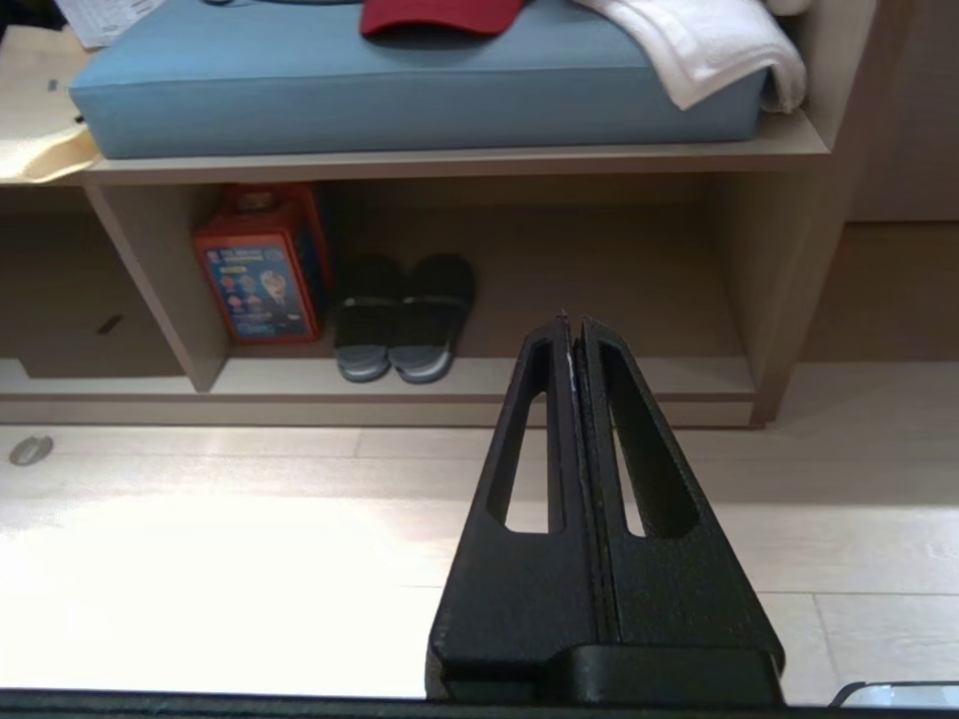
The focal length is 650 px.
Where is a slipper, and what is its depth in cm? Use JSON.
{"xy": [440, 283], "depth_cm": 104.8}
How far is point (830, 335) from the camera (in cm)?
107.1
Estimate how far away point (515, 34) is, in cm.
66.0
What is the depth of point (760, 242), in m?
0.873
